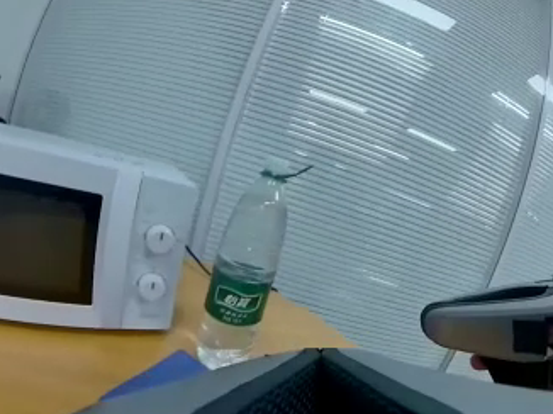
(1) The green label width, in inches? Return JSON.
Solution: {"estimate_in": 3.2}
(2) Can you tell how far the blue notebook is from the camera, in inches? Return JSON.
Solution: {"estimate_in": 12.9}
